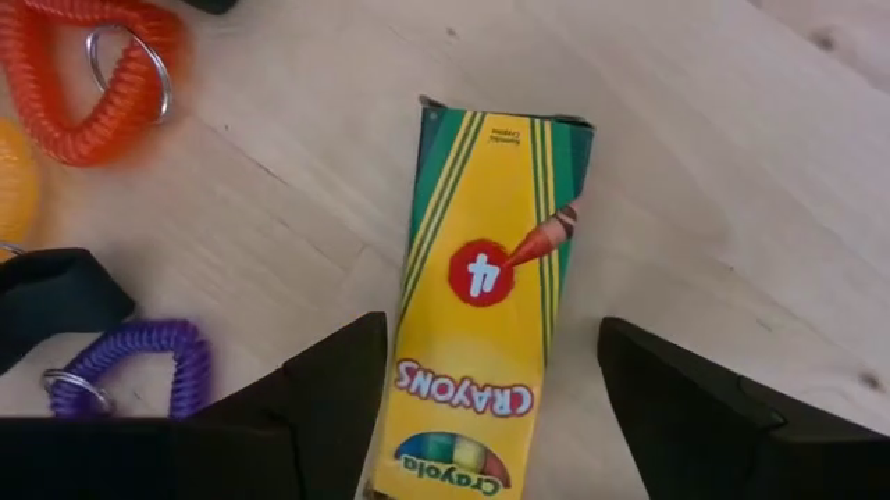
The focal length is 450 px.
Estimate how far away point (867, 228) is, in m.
0.113
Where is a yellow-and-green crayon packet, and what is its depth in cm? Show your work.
Pixel: (502, 161)
Edges: (403, 297), (554, 318)
Size in pixels = sqrt((554 - 403)**2 + (318 - 297)**2) = 152 px
True size ~ 3.7 cm
Distance = focal length * true size / size in pixels = 450 * 3.7 / 152 = 11.0 cm
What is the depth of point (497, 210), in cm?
10.4
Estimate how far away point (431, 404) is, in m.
0.111
